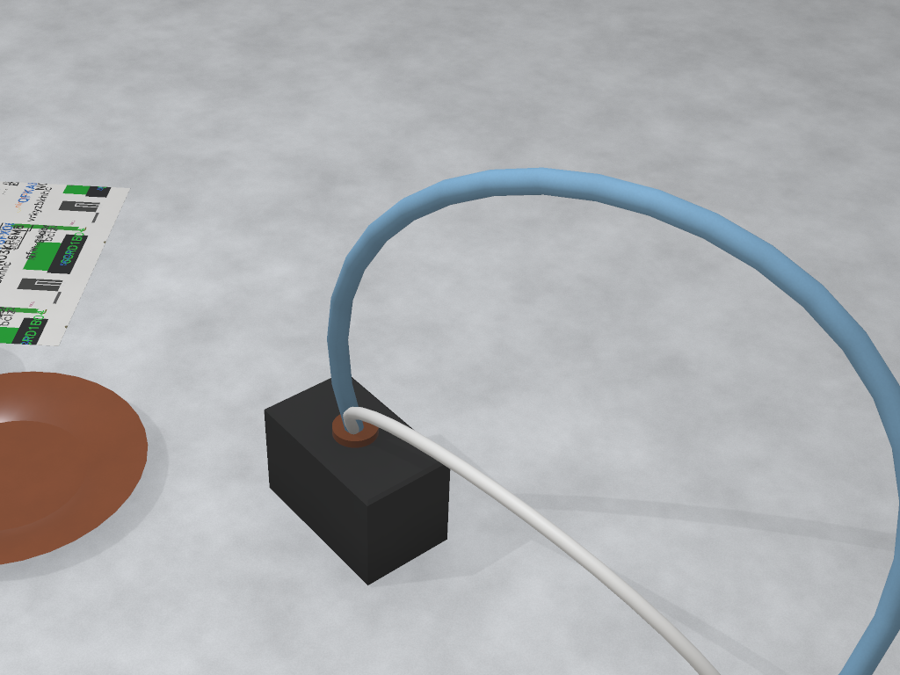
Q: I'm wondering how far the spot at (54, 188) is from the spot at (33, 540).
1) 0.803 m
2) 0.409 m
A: 2)
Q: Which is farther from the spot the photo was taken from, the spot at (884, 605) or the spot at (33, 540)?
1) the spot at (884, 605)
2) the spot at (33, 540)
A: 2)
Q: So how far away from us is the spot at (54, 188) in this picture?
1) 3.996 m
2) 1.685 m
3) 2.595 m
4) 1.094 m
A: 4)
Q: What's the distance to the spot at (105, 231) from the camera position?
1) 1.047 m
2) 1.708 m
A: 1)
